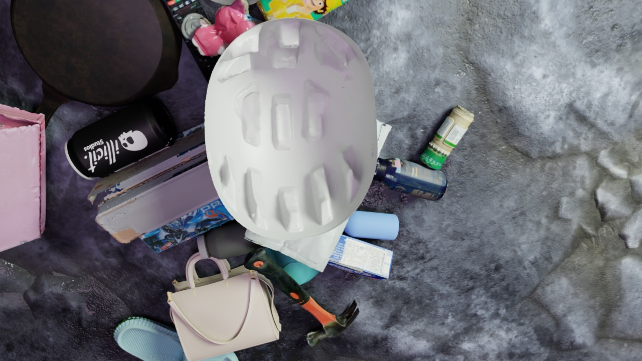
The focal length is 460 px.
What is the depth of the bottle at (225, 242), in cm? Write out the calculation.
Edges: (198, 250), (246, 229)
True size: about 9.1 cm
Apparent size = sqrt((246 - 198)^2 + (250 - 229)^2) = 52 px
Distance from the camera = focal length * true size / apparent size = 460 * 9.1 / 52 = 80.5 cm
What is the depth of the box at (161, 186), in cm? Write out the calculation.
Edges: (95, 219), (207, 164)
True size: about 18.9 cm
Apparent size = sqrt((207 - 95)^2 + (219 - 164)^2) = 125 px
Distance from the camera = focal length * true size / apparent size = 460 * 18.9 / 125 = 69.6 cm
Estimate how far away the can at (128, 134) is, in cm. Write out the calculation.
Edges: (69, 162), (170, 114)
True size: about 17.0 cm
Apparent size = sqrt((170 - 69)^2 + (162 - 114)^2) = 112 px
Distance from the camera = focal length * true size / apparent size = 460 * 17.0 / 112 = 69.8 cm
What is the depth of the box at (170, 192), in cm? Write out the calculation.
Edges: (99, 223), (209, 171)
True size: about 19.9 cm
Apparent size = sqrt((209 - 99)^2 + (223 - 171)^2) = 122 px
Distance from the camera = focal length * true size / apparent size = 460 * 19.9 / 122 = 75.0 cm
